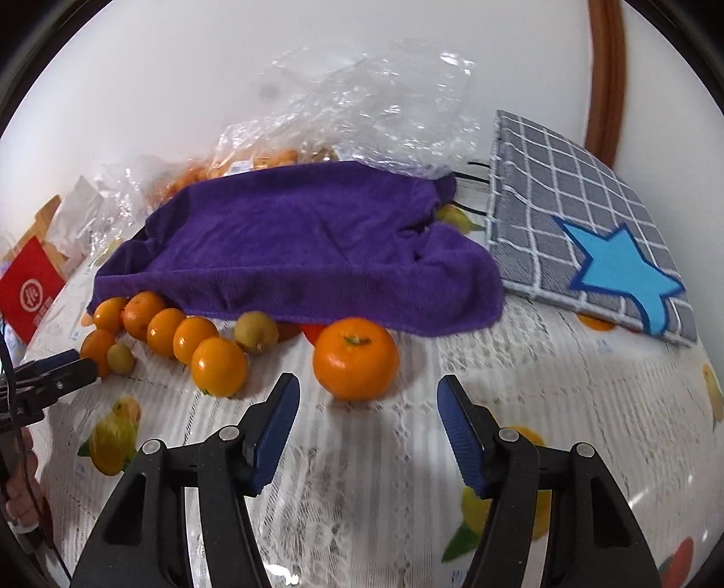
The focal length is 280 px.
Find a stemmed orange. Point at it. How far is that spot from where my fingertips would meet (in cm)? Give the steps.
Where the fingertips would meet: at (369, 385), depth ~ 12.9 cm
Stemmed orange: at (356, 358), depth ~ 12.3 cm
Ahead = object depth - fingertip depth = 12.3 - 12.9 = -0.6 cm
Right of the fingertips ~ -0.6 cm
Down from the fingertips ~ -1.4 cm
Straight-line distance = sqrt(ahead**2 + right**2 + down**2) = sqrt((-0.6)**2 + (-0.6)**2 + (-1.4)**2) = 1.6 cm
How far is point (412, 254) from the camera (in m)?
0.202
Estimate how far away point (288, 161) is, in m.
0.357
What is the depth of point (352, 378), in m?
0.123
